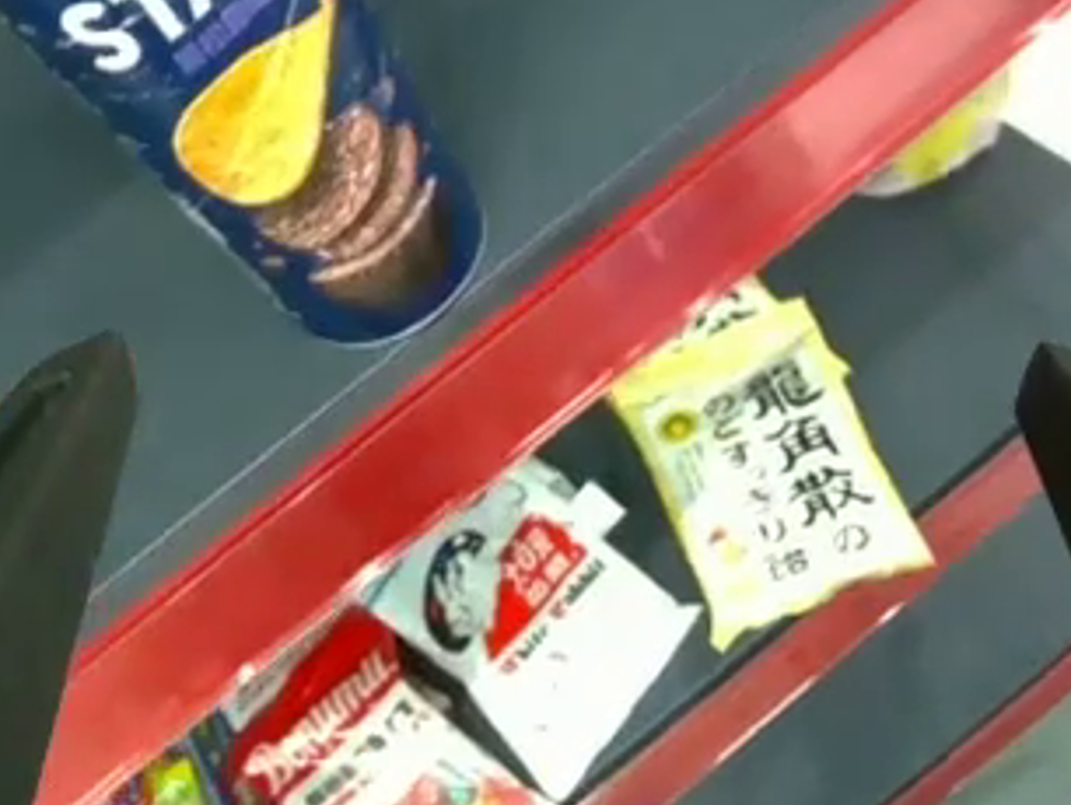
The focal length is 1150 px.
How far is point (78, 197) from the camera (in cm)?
39.5
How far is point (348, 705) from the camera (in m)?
0.67
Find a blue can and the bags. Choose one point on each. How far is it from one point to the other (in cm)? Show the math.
Blue can: at (204, 40), depth ≈ 22.0 cm
Bags: at (785, 463), depth ≈ 67.4 cm
Offset across the image ≈ 24.3 cm
Depth offset = 67.4 − 22.0 = 45.4 cm
Straight-line distance = √(offset across the image² + depth offset²) = √(24.3² + 45.4²) = 51.5 cm
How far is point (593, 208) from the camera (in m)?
0.31
